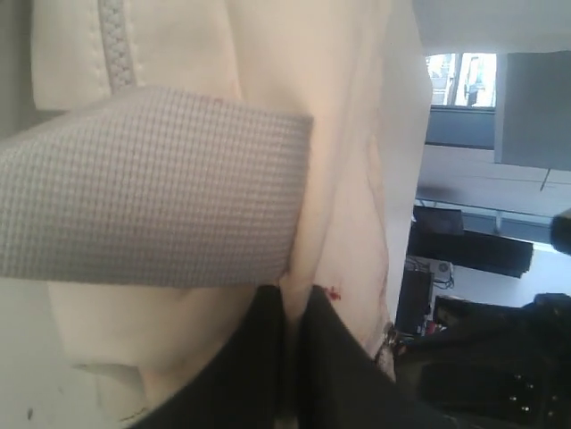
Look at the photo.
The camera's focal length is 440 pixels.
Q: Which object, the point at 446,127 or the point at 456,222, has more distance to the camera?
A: The point at 456,222 sits farther back.
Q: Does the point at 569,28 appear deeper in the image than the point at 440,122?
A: no
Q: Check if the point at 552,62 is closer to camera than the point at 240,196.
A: no
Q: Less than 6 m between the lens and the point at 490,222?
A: yes
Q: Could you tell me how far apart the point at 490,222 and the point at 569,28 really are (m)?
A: Somewhere around 2.03 m.
